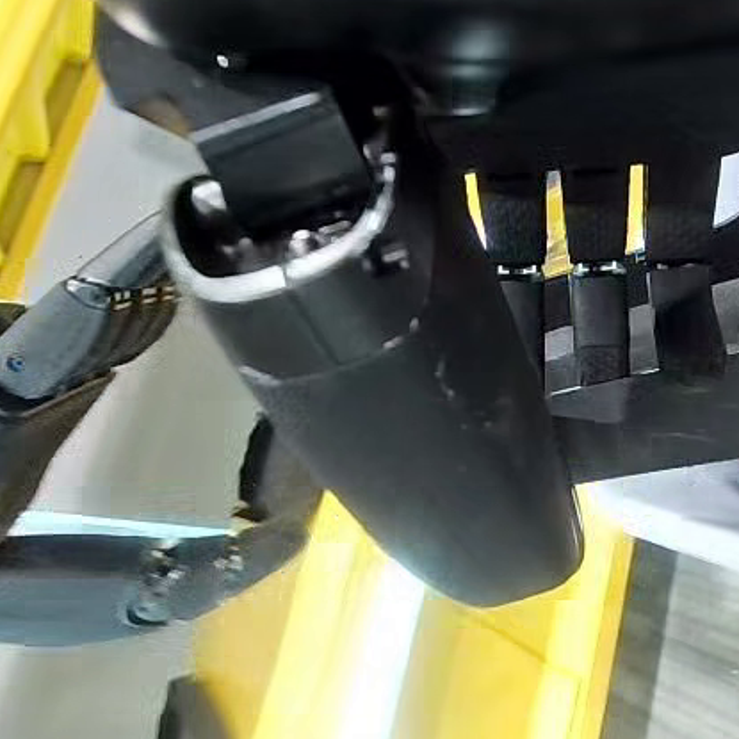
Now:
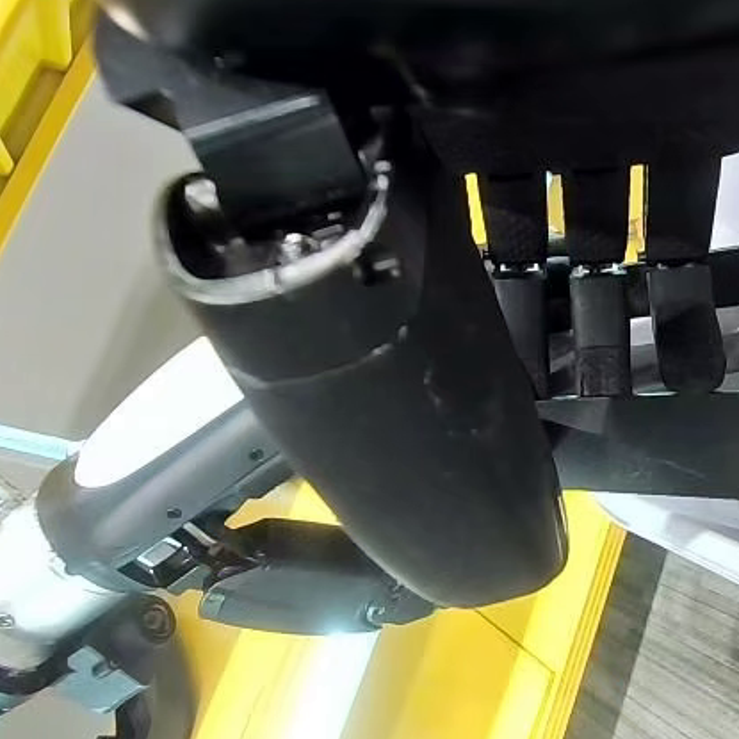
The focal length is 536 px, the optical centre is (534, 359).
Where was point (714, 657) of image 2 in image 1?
[734, 647]
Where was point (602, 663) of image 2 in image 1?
[627, 667]
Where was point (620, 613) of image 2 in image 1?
[639, 616]
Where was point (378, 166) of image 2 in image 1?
on the gripper
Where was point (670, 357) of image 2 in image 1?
moved
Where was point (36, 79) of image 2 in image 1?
[25, 174]
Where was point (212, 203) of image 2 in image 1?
on the gripper
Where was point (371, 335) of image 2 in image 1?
on the gripper
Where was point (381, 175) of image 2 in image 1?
on the gripper
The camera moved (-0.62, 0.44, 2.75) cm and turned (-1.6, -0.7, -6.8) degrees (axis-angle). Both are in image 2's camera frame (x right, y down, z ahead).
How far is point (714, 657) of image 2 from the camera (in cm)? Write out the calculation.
Match in image 1: (734, 647)
Lens distortion: small
Without the rotation = (734, 647) rotated by (1.6, 0.7, 6.8) degrees = (704, 651)
Shift in x = 704 - 714 = -10 px
Pixels from centre = 704 - 534 = 170 px
Depth = (focal length × move right - pixels from centre × move ahead) / shift = (536 × (-0.62) - 170 × 2.75) / (-10) = (-332.32 - 467.5) / (-10) = -799.82 / (-10) = 80.0 cm
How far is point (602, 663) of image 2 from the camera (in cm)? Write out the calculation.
Match in image 1: (627, 667)
Lens distortion: small
Without the rotation = (627, 667) rotated by (1.6, 0.7, 6.8) degrees = (596, 657)
Shift in x = 596 - 602 = -6 px, too small to triangulate
Depth ≈ 93.4 cm
